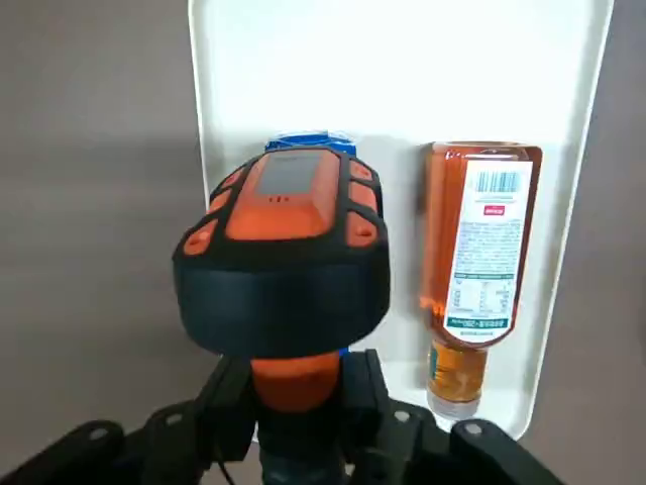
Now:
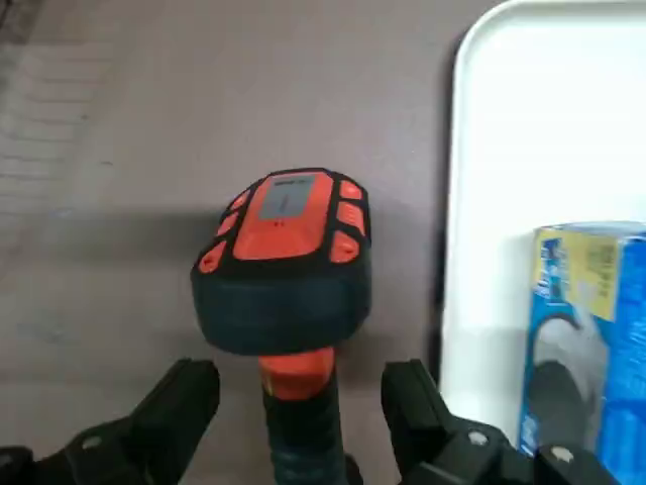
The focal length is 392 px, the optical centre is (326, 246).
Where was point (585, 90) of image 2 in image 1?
[295, 27]
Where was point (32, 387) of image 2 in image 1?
out of view
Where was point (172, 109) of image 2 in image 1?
out of view
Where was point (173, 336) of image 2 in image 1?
[26, 226]
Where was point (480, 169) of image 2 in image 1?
[225, 91]
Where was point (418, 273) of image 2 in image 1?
[192, 172]
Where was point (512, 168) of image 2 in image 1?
[248, 90]
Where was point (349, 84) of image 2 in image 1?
[120, 24]
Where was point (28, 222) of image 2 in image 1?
out of view
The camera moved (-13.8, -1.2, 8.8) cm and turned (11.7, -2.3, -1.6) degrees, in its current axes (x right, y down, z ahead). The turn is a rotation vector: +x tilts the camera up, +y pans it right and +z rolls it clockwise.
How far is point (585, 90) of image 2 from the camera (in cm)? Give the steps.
Same point in image 1: (295, 27)
Lens distortion: small
With the camera's turn undone = (295, 27) rotated by (-11.7, 2.3, 1.6) degrees = (317, 122)
Disparity in x = 317 - 585 = -268 px
Pixels from centre = 317 - 326 = -9 px
Depth = (focal length * move right - pixels from centre * move ahead) / disparity = (392 * (-13.8) - (-9) * 8.8) / (-268) = (-5409.6 - (-79.2)) / (-268) = -5330.4 / (-268) = 19.9 cm
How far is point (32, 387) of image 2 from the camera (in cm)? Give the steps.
Same point in image 1: out of view, so can't triangulate
Estimated depth ≈ 24.1 cm
